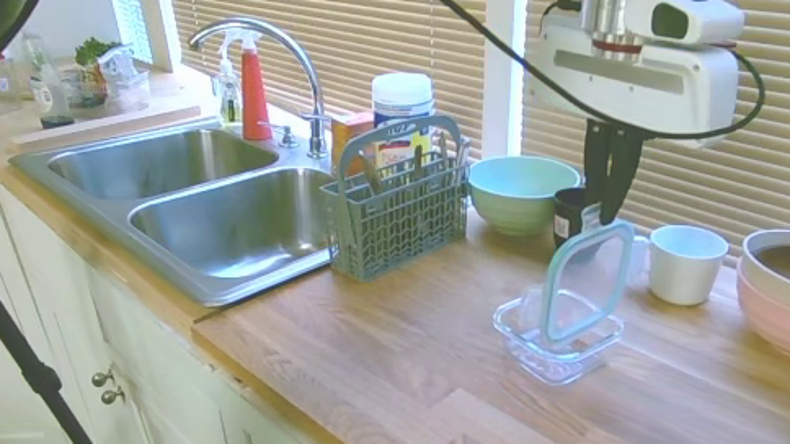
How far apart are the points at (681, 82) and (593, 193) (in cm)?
14.1
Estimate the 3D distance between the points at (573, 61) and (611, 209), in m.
0.141
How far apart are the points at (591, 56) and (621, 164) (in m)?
0.098
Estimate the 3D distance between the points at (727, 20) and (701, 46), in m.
0.026
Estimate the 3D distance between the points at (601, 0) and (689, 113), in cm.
11.3
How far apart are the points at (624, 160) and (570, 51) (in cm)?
11.1
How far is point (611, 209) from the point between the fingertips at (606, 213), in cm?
1.5
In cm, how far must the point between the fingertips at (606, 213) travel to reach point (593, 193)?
2.5
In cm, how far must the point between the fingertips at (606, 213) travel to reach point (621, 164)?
6.0
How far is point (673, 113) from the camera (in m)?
0.509
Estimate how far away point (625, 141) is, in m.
0.563
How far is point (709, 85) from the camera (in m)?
0.474
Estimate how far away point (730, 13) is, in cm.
47.1
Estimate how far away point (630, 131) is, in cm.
55.6
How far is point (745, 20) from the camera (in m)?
0.483
